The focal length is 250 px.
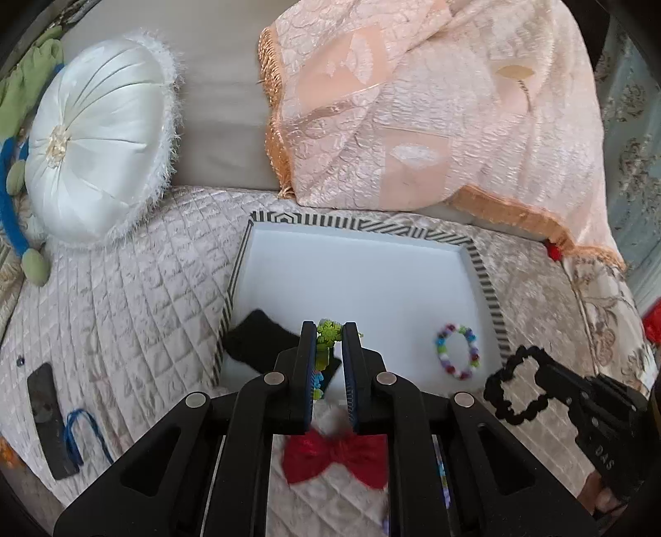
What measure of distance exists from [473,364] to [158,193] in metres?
0.48

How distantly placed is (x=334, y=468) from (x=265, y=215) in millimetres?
309

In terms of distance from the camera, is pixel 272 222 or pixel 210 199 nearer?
pixel 272 222

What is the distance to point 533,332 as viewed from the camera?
30.5cm

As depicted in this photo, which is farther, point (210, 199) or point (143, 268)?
point (210, 199)

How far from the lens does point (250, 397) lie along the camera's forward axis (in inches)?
2.54

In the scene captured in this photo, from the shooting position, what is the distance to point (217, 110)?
331 millimetres

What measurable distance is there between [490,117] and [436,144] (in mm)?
107

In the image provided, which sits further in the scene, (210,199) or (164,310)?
(210,199)

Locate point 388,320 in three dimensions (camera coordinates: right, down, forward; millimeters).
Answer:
(73, 58, 292)

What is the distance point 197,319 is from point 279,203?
230mm

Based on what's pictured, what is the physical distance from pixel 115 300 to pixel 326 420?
1.008 ft

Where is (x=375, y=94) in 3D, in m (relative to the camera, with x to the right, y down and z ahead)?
(0.066, -0.240, 0.283)

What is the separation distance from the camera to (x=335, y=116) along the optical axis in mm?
302

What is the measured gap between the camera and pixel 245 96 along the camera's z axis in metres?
0.32

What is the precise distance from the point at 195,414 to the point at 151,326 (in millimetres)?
263

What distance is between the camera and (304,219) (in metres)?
0.34

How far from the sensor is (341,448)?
186 mm

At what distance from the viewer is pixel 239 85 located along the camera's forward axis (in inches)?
11.98

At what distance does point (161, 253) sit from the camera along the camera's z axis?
312 mm

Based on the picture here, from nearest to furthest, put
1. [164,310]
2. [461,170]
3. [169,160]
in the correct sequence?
[164,310]
[169,160]
[461,170]

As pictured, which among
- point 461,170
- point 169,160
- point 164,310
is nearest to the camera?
point 164,310

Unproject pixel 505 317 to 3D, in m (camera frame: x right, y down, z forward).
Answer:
(0.273, 0.071, 0.318)
